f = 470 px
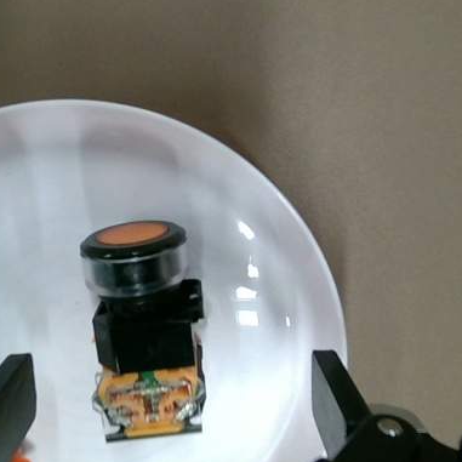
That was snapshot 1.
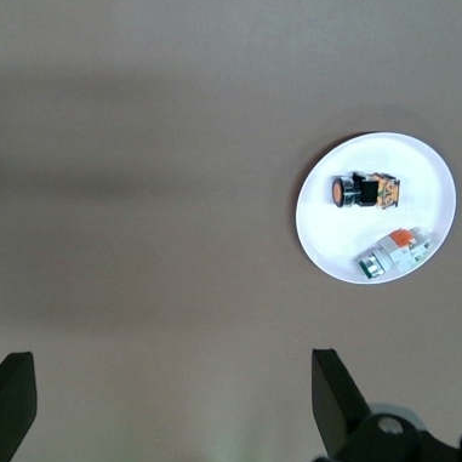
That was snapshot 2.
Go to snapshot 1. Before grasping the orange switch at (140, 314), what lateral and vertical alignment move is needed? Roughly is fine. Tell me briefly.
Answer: I'd say 1 centimetre to the left and 2 centimetres up.
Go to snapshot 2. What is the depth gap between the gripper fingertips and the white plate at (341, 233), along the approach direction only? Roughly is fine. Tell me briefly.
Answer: 39 centimetres from the fingertips.
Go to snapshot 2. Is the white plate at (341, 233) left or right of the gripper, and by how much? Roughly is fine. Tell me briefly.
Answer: Estimate: 18 centimetres to the right.
